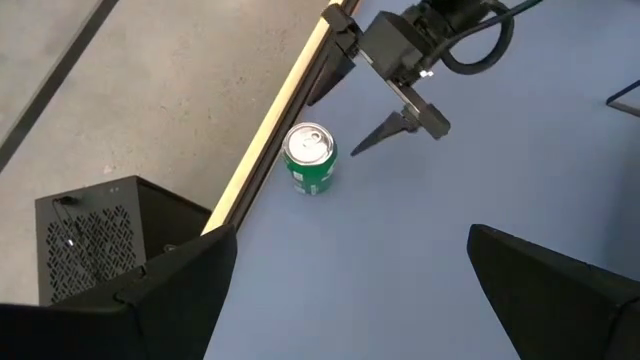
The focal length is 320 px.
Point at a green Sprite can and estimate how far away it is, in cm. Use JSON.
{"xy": [310, 148], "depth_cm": 37.8}
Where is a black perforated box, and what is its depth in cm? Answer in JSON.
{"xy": [110, 224], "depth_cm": 74.8}
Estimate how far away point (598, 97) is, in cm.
50.8
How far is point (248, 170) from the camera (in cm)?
48.9
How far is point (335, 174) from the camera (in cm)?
50.1
